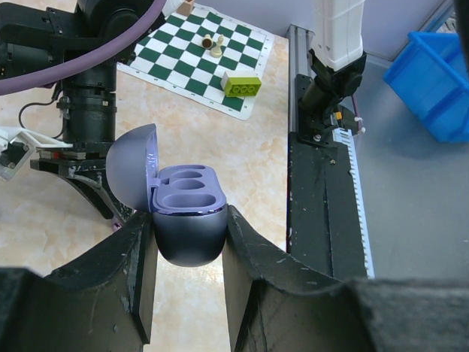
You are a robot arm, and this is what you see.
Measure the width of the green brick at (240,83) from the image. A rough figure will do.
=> It's about 5 cm across.
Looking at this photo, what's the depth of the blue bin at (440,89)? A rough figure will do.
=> The camera is 65 cm from the blue bin at (440,89).
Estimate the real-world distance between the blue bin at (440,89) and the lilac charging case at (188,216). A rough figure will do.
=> Around 77 cm.
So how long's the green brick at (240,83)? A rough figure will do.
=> I'd say 8 cm.
